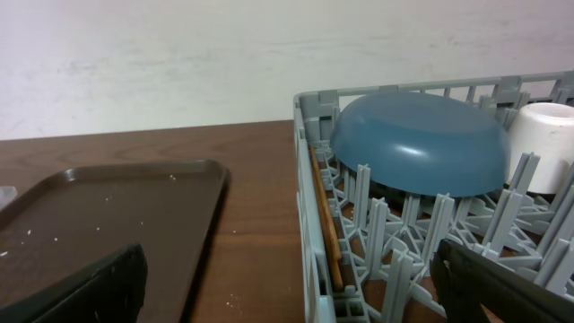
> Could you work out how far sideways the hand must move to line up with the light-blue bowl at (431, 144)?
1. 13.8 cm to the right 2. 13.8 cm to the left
1
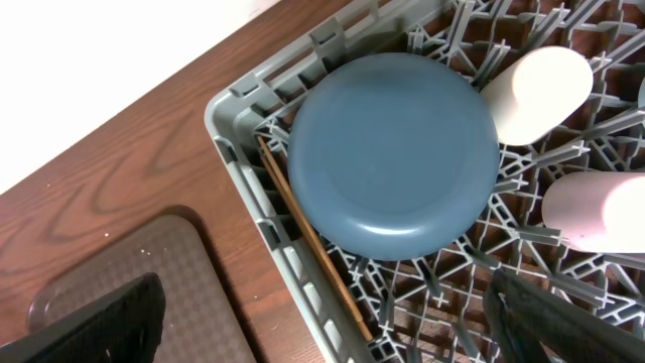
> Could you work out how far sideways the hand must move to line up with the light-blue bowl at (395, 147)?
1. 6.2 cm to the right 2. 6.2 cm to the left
1
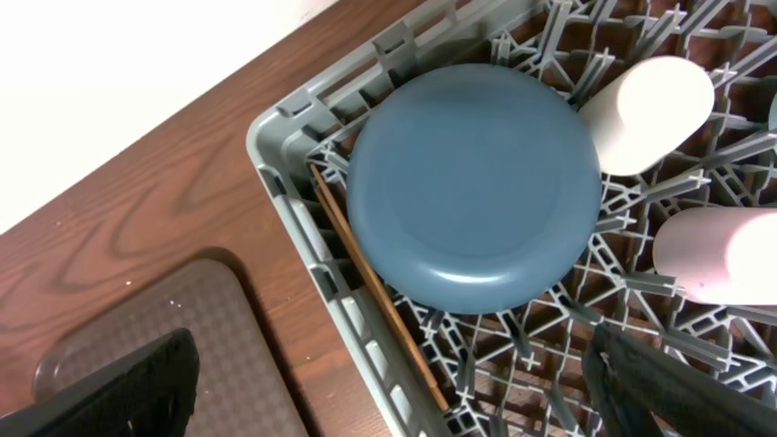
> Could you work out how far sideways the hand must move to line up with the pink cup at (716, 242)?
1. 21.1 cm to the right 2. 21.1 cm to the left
1
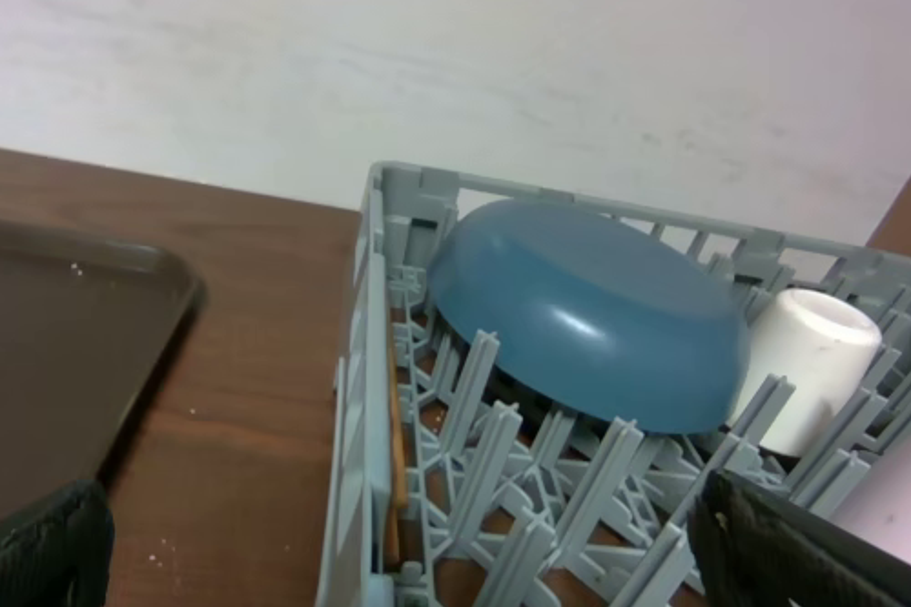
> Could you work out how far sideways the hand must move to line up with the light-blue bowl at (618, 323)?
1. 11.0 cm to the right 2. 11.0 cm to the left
1
